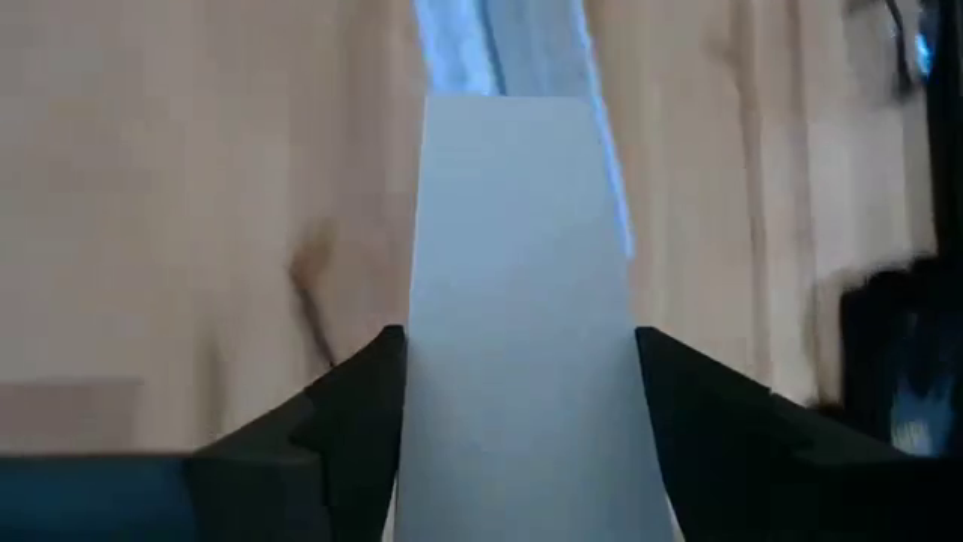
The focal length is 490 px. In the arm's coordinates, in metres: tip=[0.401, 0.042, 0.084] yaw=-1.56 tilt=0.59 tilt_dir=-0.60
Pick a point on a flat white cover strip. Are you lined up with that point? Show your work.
Flat white cover strip: pixel (519, 303)
Spot straight below the gripper: (523, 355)
Offset right in the picture: about -0.006 m
Offset up in the picture: about 0.011 m
Picture right, in the arm's axes = (cos(yaw), sin(yaw)) = (cos(-1.56), sin(-1.56)) = (0.011, -1.000)
Picture up, in the arm's axes = (-sin(yaw), cos(yaw)) = (1.000, 0.011)
Move = offset right * picture right + offset up * picture up = -0.006 * (0.011, -1.000) + 0.011 * (1.000, 0.011) = (0.011, 0.006) m
New position = tip + move = (0.401, 0.042) + (0.011, 0.006) = (0.412, 0.048) m
Distance to move = sqrt(0.011^2 + 0.006^2) = 0.013 m
Lined up (within 0.02 m)? 0.013 < 0.02, so yes
